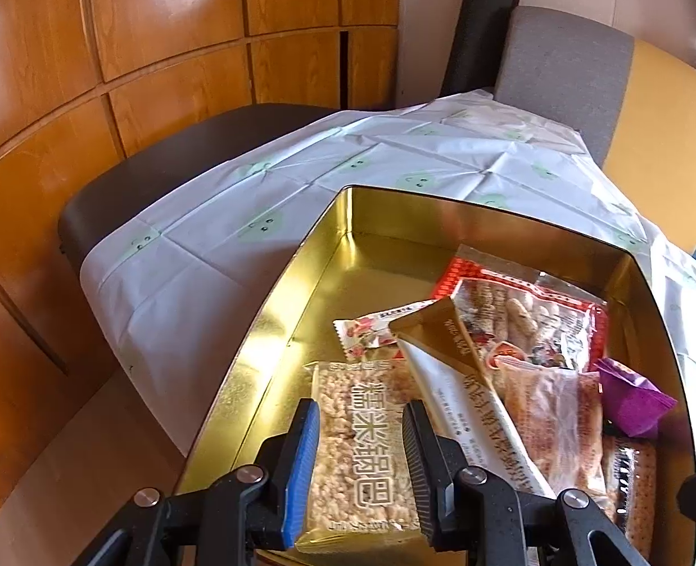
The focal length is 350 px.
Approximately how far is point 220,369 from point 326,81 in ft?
3.425

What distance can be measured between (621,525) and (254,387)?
234 mm

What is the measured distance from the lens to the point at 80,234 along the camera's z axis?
0.385 m

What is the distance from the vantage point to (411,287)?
0.273 meters

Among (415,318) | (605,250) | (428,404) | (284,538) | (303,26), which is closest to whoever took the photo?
(284,538)

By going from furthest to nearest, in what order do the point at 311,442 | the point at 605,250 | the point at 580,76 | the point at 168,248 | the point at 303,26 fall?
1. the point at 303,26
2. the point at 580,76
3. the point at 168,248
4. the point at 605,250
5. the point at 311,442

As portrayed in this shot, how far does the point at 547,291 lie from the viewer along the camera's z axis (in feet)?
0.787

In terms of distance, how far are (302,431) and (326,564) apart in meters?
0.104

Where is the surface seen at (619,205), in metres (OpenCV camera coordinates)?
(0.417, -0.133, 0.406)

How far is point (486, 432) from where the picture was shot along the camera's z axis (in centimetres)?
14.4

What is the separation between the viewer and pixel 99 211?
41.5 cm

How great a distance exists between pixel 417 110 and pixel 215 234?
1.767 feet

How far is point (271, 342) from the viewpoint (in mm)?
210

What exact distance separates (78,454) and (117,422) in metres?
0.161

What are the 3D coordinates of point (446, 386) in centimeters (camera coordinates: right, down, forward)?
(5.1, 5.3, 16.9)

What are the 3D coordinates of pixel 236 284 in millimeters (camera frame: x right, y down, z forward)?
(-94, 1, 283)

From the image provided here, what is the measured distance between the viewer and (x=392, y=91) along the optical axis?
1.290 m

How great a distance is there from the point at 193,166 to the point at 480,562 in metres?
0.561

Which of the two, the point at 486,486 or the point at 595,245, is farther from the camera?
the point at 595,245

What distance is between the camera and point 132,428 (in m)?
0.690

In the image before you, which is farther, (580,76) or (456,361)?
(580,76)

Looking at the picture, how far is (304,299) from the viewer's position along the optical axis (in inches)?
10.06

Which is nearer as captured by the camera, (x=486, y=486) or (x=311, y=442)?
(x=486, y=486)
